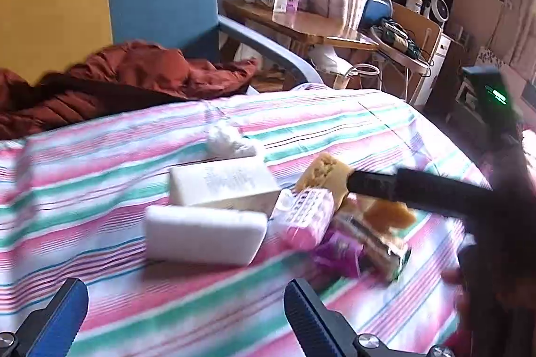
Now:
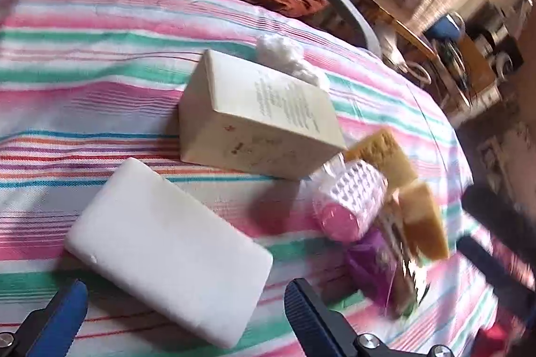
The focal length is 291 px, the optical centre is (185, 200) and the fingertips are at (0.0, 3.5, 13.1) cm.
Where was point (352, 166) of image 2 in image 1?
[300, 196]
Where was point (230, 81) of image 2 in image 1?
[188, 184]
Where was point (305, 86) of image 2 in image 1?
[241, 162]
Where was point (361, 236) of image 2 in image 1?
[319, 240]
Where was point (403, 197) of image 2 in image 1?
[358, 195]
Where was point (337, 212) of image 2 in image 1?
[297, 232]
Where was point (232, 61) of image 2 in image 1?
[187, 169]
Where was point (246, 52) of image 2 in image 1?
[201, 149]
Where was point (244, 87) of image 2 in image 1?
[197, 184]
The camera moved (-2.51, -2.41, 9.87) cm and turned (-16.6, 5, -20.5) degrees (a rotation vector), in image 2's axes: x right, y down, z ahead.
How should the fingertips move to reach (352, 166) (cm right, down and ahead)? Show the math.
Same point in image 1: (300, 196)
Lens distortion: too large to triangulate
Depth: about 20.9 cm
Right of the camera: about 13.6 cm
Down from the camera: about -2.8 cm
From the fingertips = (right, down, depth) - fingertips = (13.6, -2.8, 20.9) - (0.0, 3.5, 13.1) = (13.6, -6.3, 7.8) cm
Would the fingertips close on that exact spot? no
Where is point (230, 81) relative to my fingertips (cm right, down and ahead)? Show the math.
Same point in image 1: (188, 184)
Lens distortion: too large to triangulate
Depth: about 15.0 cm
Right of the camera: about 2.5 cm
Down from the camera: about -6.6 cm
From the fingertips = (right, down, depth) - fingertips = (2.5, -6.6, 15.0) - (0.0, 3.5, 13.1) = (2.5, -10.1, 1.9) cm
Would the fingertips close on that exact spot? no
